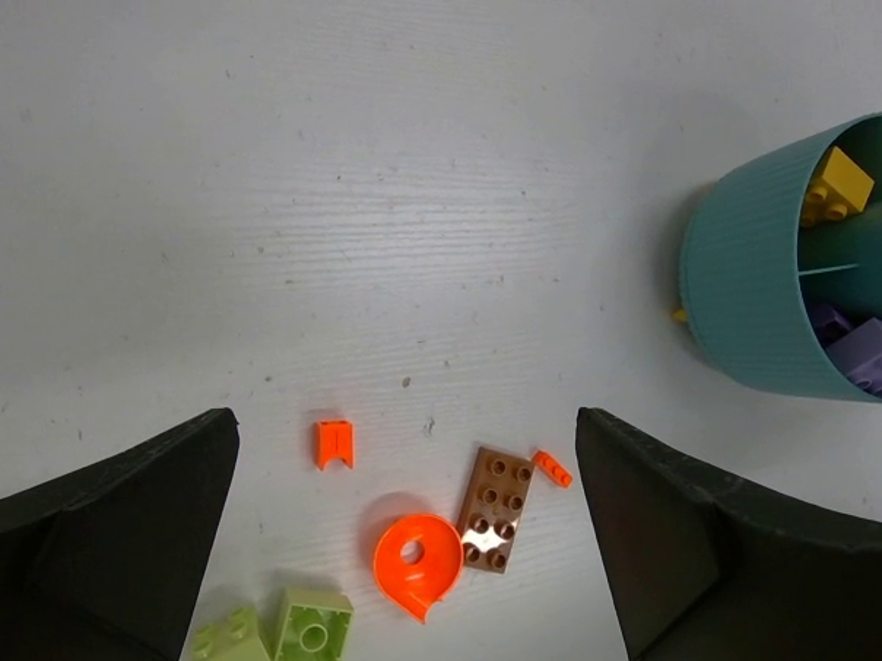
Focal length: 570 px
Q1. From the camera's angle, does the purple studded brick seen at (827, 321) head right if it's pushed at the lime green brick seen at (231, 660)?
A1. No

Q2. Reading across the image the way English is read, which one comes earlier, the purple studded brick seen at (827, 321) or the lime green brick seen at (231, 660)?
A2. The lime green brick

